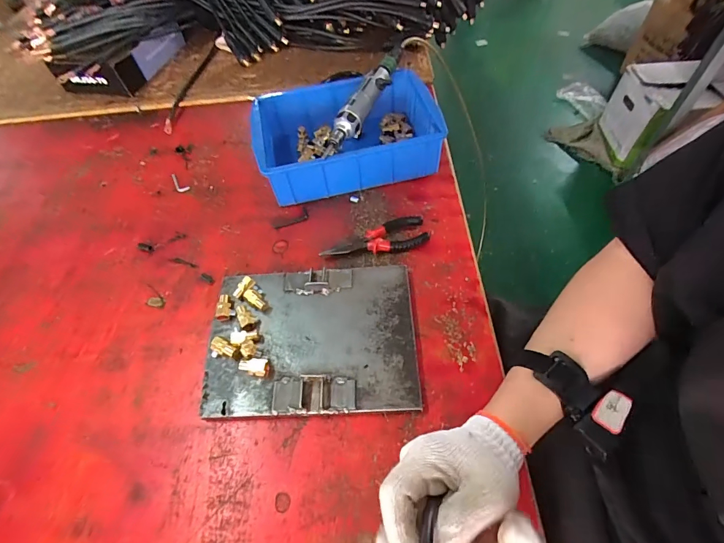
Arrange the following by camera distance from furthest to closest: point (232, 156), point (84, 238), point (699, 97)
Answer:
point (699, 97) > point (232, 156) > point (84, 238)

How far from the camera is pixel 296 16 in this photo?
85.9 centimetres

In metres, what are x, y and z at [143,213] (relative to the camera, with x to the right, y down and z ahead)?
(-0.368, -0.098, 0.637)

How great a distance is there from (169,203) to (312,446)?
0.469 m

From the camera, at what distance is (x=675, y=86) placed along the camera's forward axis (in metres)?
1.349

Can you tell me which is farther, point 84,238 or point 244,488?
point 84,238

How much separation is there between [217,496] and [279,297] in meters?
0.232

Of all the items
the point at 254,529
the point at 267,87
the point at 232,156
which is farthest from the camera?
the point at 267,87

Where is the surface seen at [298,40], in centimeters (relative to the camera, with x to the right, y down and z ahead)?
(-14.6, -53.6, 87.6)

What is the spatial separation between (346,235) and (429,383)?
0.252 metres

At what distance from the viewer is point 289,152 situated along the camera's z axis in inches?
27.08

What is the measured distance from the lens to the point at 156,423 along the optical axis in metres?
0.442

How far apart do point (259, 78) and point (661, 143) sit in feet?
4.548

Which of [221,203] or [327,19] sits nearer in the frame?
[221,203]

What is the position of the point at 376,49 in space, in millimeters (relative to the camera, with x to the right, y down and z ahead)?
(32, -502, 856)

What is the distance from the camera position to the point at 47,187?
0.697 metres

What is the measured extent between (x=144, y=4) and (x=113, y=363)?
813 mm

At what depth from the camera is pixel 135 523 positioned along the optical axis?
389 mm

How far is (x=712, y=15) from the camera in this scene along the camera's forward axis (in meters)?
1.421

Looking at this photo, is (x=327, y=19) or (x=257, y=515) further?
(x=327, y=19)

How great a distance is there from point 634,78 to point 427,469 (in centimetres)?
176.2

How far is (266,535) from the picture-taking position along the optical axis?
0.374 metres

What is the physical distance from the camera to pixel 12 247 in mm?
609
